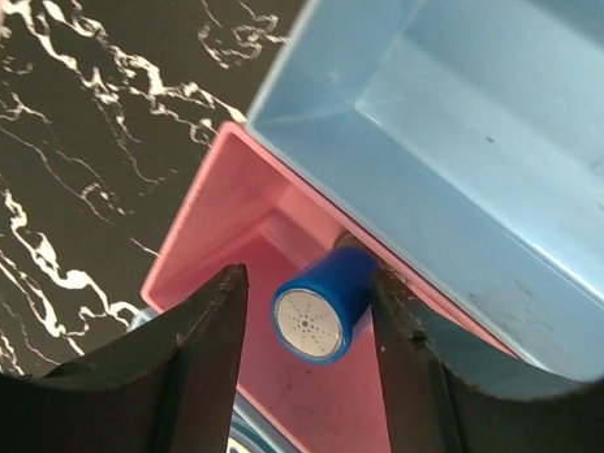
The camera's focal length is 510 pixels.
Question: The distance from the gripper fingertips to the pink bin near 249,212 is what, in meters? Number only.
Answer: 0.06

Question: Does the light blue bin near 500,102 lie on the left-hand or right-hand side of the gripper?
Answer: right

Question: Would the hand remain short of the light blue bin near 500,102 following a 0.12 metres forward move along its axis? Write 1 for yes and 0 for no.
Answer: 0

